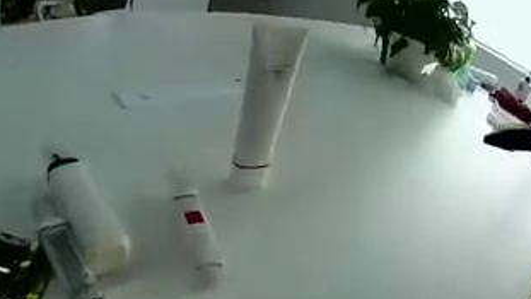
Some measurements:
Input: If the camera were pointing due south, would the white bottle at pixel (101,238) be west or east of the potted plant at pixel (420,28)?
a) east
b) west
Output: a
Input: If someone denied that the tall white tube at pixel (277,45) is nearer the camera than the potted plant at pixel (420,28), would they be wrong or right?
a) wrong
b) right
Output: a
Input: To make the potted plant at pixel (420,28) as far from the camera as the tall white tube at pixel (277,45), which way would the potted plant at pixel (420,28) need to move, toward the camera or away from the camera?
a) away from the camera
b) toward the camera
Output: b
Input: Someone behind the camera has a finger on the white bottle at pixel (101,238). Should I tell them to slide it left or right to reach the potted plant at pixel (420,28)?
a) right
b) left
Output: a
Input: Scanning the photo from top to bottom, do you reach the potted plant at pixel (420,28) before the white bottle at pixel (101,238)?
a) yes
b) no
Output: a
